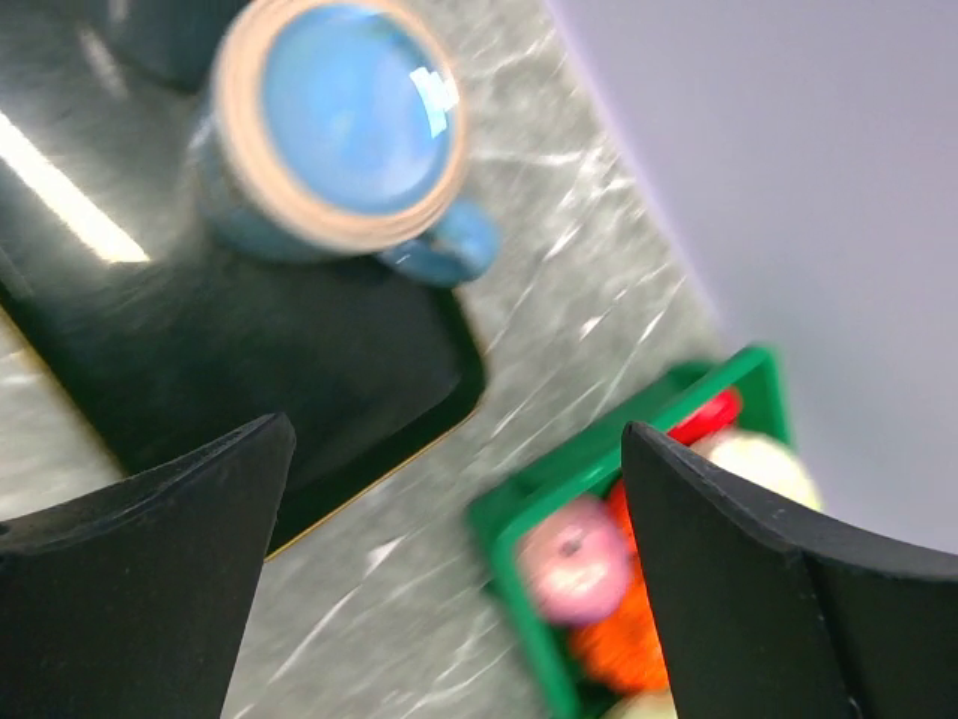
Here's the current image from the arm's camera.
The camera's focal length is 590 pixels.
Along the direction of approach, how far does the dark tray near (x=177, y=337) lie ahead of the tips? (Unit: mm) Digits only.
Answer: 95
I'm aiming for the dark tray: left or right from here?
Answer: left
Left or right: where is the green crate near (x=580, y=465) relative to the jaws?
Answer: right
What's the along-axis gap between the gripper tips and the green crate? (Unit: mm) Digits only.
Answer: 89
